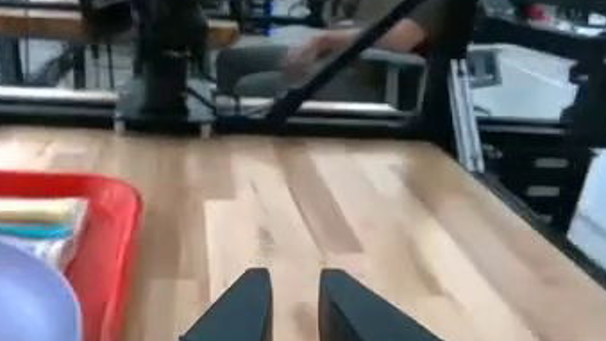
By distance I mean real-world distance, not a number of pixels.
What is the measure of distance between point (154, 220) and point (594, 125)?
2.135 feet

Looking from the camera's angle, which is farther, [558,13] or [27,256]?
[558,13]

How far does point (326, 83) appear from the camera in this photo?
747 mm

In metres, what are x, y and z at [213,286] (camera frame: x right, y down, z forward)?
(-0.067, 0.086, 0.420)

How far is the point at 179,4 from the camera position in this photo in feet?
1.879

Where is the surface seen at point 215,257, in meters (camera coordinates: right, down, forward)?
(-0.071, 0.070, 0.457)

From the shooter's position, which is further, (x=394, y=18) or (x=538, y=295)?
(x=394, y=18)

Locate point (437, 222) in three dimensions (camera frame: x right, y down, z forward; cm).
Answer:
(12.7, 5.1, 57.2)

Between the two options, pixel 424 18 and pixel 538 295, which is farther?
pixel 424 18

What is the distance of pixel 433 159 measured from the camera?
29.48 inches

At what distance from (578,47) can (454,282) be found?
0.537m

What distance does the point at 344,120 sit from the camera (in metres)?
0.807

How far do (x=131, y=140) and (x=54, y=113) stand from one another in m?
0.113

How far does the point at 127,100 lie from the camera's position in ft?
2.446

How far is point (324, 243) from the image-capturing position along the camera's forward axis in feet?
1.645

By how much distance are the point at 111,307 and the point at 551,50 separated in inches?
29.80

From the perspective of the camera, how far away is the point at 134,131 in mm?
731

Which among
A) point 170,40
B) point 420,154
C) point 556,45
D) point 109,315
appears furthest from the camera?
point 556,45

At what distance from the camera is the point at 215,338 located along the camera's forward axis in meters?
0.075

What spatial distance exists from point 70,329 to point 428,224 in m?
0.361

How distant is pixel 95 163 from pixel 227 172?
0.478 feet

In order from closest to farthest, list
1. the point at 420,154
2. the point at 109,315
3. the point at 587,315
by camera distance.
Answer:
the point at 109,315 → the point at 587,315 → the point at 420,154

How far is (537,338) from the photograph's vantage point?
406 mm
